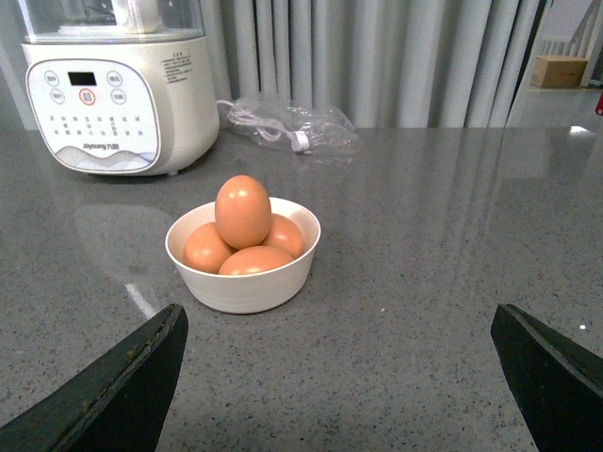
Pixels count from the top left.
Q: What is the remaining forward travel for the fingers to reach the egg at x=242, y=211?
A. 0.510 meters B. 0.288 meters C. 0.163 meters
A: C
Q: What is the remaining forward travel for the fingers to reach the white bowl at x=246, y=291?
A. 0.197 meters B. 0.320 meters C. 0.521 meters D. 0.121 meters
A: D
Q: To center the gripper on the egg at x=242, y=211, go left or right?
A. left B. right
A: A
Q: Please report the left/right offset of the white bowl at x=246, y=291 from the gripper.
A. right: 0.046 meters B. left: 0.046 meters
A: B
